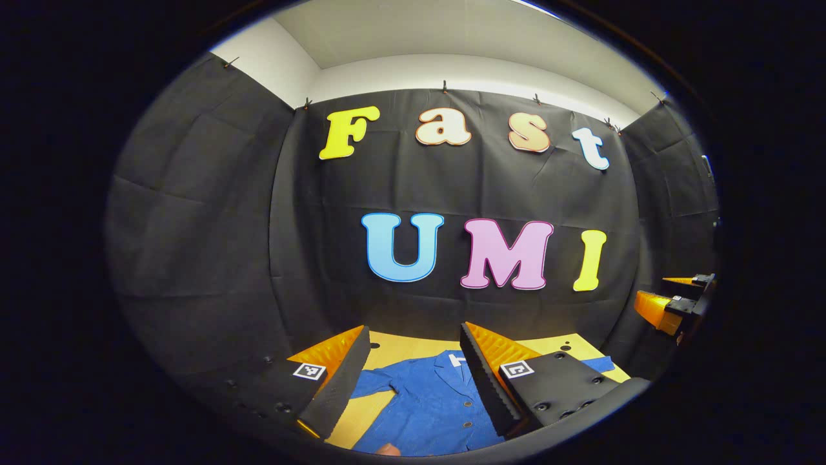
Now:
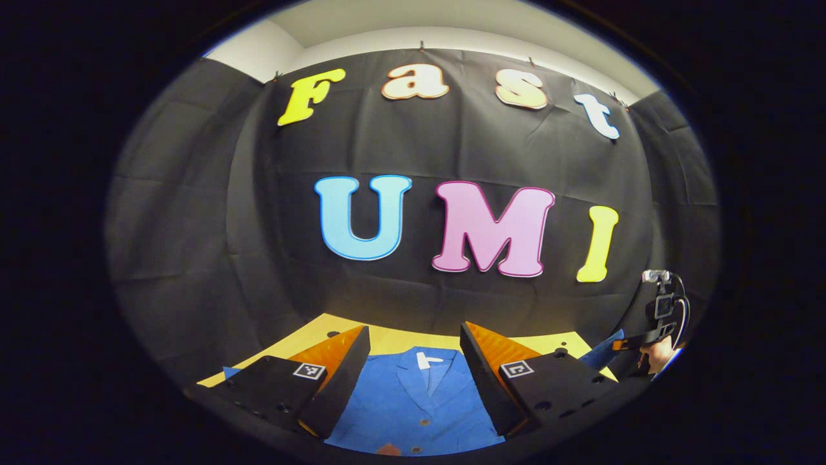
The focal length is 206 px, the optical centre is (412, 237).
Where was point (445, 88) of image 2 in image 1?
[468, 135]
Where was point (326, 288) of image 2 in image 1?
[366, 305]
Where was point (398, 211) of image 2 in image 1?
[433, 242]
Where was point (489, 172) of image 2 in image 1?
[504, 210]
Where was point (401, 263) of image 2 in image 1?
[434, 282]
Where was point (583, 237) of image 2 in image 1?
[577, 256]
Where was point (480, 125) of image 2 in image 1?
[496, 172]
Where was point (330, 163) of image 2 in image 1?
[374, 201]
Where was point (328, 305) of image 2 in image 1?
[367, 320]
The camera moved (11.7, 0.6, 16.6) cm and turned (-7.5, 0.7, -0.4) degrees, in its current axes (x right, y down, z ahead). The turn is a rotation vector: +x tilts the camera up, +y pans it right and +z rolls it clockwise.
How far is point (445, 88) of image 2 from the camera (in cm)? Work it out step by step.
Match in image 1: (468, 135)
Lens distortion: too large to triangulate
Depth: about 51.3 cm
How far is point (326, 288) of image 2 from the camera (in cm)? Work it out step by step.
Match in image 1: (366, 305)
Lens distortion: too large to triangulate
Depth: about 74.1 cm
